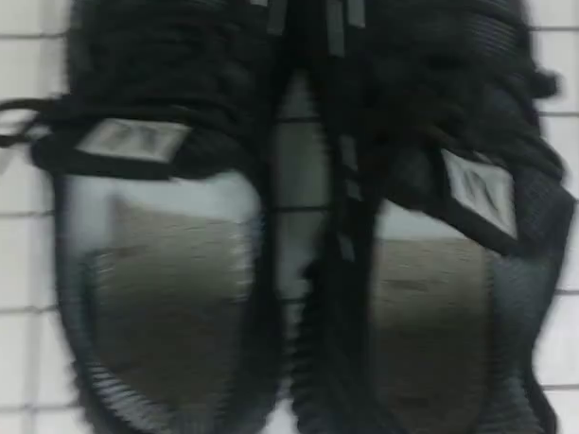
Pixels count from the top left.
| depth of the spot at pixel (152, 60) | 29.3 centimetres |
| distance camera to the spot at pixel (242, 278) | 33.6 centimetres |
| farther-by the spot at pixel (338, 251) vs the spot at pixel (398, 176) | 4.4 centimetres |
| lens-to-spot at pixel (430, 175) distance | 26.2 centimetres |
